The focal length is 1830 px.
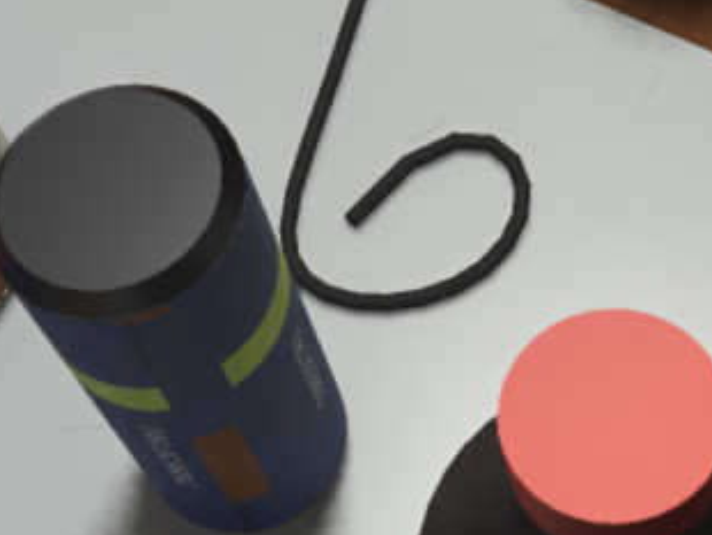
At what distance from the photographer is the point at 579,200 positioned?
1.623 feet

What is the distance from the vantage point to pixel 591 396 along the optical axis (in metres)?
0.238

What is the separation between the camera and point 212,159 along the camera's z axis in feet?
1.179

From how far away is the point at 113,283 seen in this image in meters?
0.350

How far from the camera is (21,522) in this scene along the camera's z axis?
0.477 metres

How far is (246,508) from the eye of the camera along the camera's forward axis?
44.7cm

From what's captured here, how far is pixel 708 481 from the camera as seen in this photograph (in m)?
0.232
